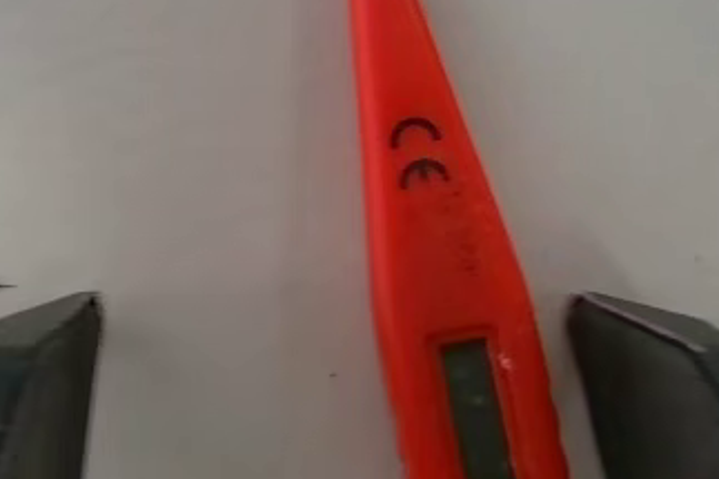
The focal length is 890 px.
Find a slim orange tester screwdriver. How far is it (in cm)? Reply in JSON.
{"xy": [459, 388], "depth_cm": 9.3}
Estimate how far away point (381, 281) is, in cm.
9.7
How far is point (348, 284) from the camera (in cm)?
10.2
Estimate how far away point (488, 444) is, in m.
0.092
